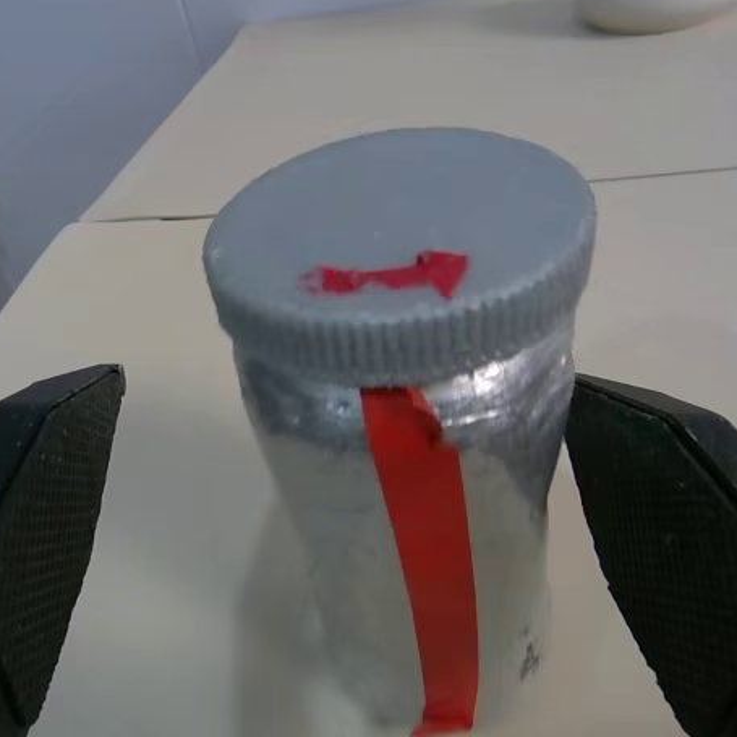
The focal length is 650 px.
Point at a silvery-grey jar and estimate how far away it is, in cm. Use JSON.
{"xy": [402, 527], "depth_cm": 7.6}
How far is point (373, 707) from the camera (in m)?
0.125
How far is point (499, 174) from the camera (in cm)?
8.2
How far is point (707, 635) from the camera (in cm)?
6.6
